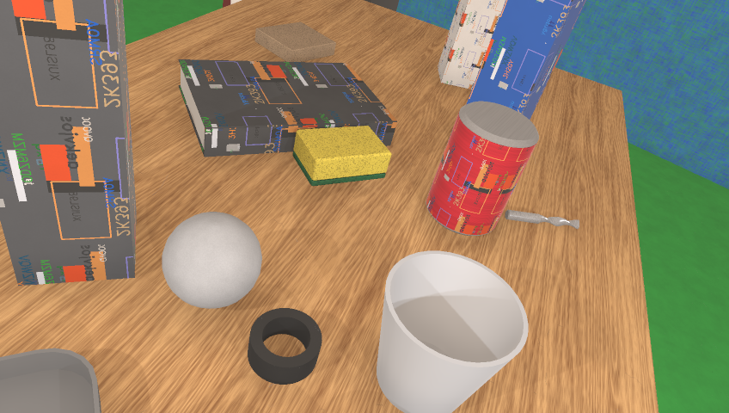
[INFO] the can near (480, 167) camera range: 45 centimetres
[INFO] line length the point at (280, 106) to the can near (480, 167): 23 centimetres
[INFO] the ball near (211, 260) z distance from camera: 33 centimetres
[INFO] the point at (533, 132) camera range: 45 centimetres
